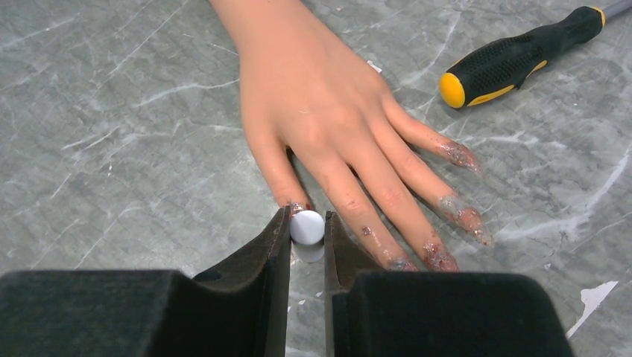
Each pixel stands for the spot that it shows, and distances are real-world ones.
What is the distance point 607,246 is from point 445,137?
0.105 meters

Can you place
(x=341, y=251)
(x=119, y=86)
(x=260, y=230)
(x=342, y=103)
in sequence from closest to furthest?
(x=341, y=251), (x=342, y=103), (x=260, y=230), (x=119, y=86)

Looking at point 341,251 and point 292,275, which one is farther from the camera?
point 292,275

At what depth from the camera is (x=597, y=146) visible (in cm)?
18.7

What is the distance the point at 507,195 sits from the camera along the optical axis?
0.607ft

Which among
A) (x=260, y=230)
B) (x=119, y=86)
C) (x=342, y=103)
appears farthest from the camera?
(x=119, y=86)

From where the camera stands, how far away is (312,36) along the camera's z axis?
0.588ft

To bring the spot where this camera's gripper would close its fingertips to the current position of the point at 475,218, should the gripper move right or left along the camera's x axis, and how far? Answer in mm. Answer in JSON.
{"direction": "right", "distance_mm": 91}

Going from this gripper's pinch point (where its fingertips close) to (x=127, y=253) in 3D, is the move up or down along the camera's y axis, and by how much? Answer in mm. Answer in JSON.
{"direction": "down", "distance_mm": 28}

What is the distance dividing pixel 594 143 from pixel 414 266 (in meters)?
0.130

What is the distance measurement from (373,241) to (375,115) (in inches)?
2.65

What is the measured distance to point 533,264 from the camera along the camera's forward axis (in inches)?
6.91

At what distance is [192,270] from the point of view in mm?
191

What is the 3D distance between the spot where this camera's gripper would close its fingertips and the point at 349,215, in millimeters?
27

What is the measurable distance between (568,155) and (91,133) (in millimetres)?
302

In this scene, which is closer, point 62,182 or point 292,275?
point 292,275

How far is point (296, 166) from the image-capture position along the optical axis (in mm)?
200

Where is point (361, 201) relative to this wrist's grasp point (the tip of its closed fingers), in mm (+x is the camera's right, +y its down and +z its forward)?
(26, -6, 19)

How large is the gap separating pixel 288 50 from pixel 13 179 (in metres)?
0.205

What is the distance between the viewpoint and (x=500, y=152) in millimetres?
191

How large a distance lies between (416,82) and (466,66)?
1.38 inches

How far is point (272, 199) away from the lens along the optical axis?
196 mm

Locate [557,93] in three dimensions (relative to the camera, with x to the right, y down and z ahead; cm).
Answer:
(14.4, -5.1, 19.6)

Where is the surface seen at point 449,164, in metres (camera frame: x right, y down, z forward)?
(0.076, -0.007, 0.192)

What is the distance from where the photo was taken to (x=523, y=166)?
0.188 m

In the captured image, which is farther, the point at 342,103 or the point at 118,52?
the point at 118,52

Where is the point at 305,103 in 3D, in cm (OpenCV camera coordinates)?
(-0.8, -3.9, 17.2)
